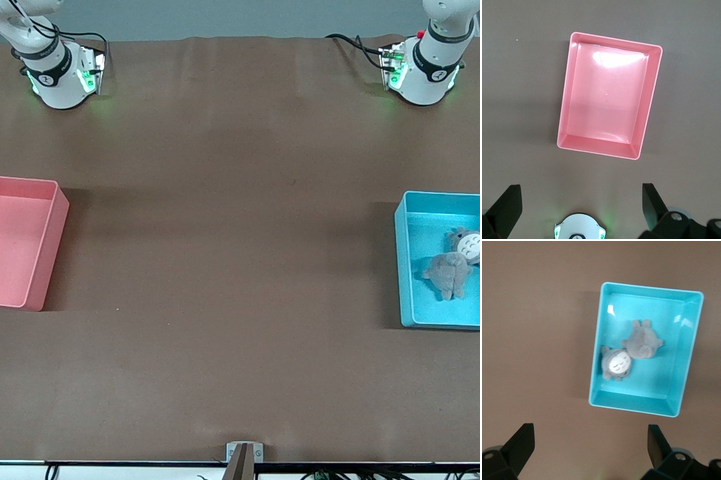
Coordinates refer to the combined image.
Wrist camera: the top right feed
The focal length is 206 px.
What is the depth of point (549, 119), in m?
0.673
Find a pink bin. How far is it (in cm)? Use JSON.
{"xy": [563, 118], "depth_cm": 60.5}
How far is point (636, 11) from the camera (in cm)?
59.9
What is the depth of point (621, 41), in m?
0.538
